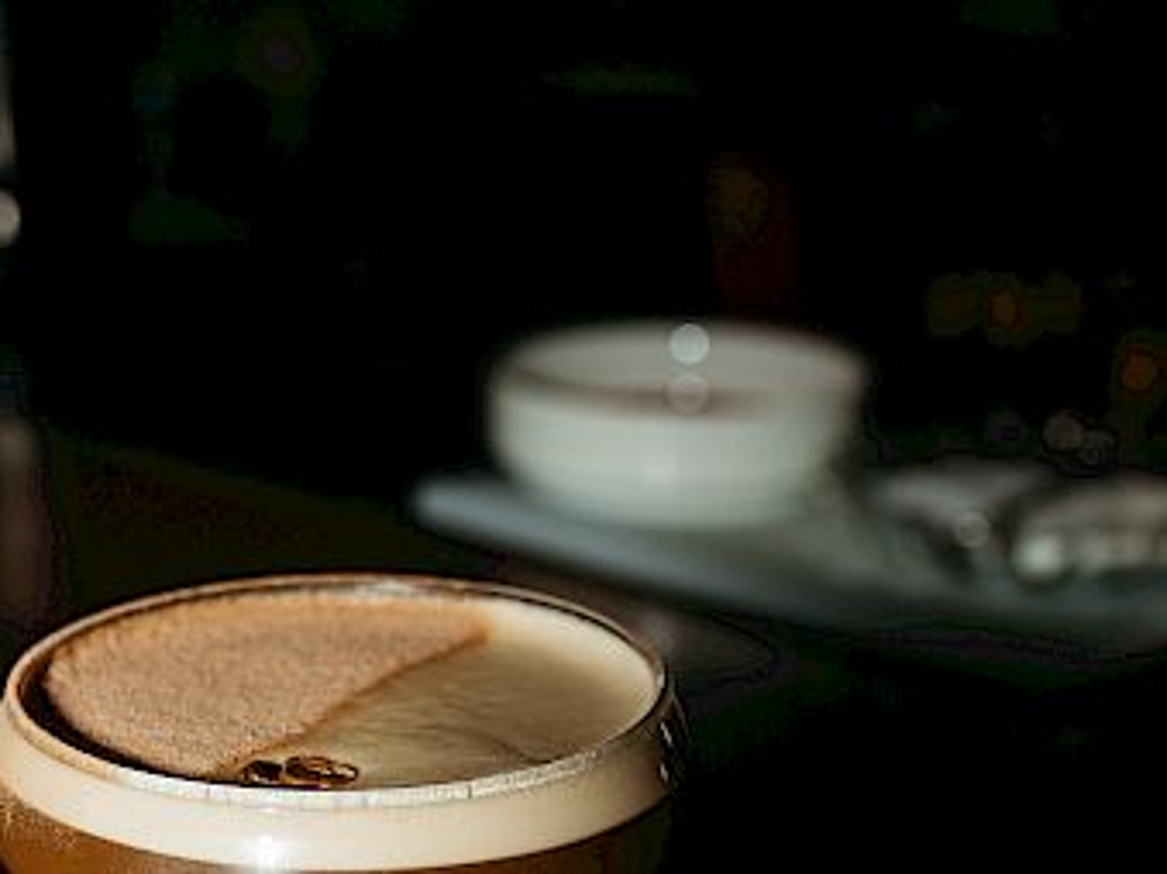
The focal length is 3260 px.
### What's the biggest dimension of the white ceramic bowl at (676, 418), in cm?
11.9 centimetres, roughly.

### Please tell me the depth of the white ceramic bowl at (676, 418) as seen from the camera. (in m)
About 1.012 metres.

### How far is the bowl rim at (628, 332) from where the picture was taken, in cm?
Close to 116.1 centimetres.

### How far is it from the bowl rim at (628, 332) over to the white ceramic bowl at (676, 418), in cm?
It comes to 15.7 centimetres.

